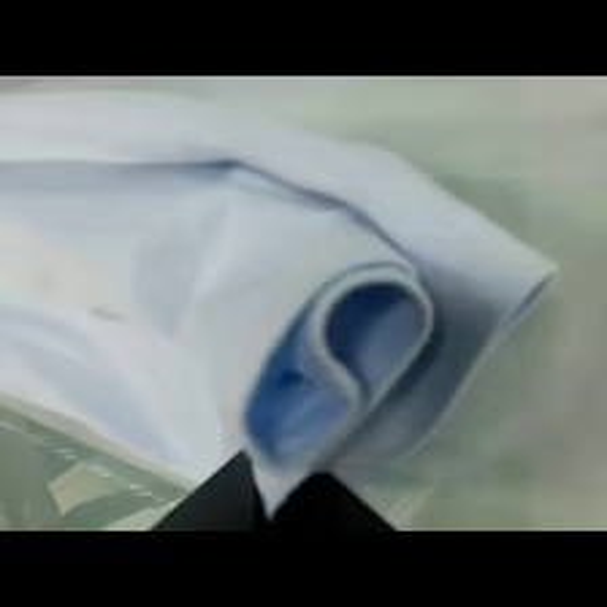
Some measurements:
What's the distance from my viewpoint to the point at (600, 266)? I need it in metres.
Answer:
0.135 metres.
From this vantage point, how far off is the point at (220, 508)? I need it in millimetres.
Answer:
142 millimetres.
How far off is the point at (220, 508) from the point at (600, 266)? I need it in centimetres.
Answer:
9.9 centimetres.
